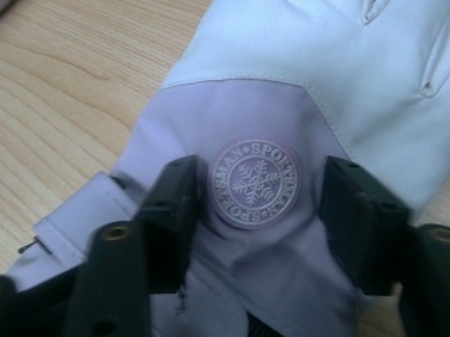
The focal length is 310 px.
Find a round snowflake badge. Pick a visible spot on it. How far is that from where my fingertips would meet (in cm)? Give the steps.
Where the fingertips would meet: pixel (254, 186), depth ≈ 11.2 cm
Round snowflake badge: pixel (253, 179), depth ≈ 9.3 cm
Forward = object depth − fingertip depth = 9.3 − 11.2 = -1.9 cm
Right of the fingertips ≈ -0.2 cm
Down from the fingertips ≈ -0.3 cm
Total distance = √(forward² + right² + down²) = √((-1.9)² + (-0.2)² + (-0.3)²) = 1.9 cm
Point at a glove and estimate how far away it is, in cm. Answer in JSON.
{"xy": [357, 80], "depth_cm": 10.4}
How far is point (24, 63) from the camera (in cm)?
16.9
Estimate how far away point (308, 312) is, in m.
0.083
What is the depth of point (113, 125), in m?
0.146
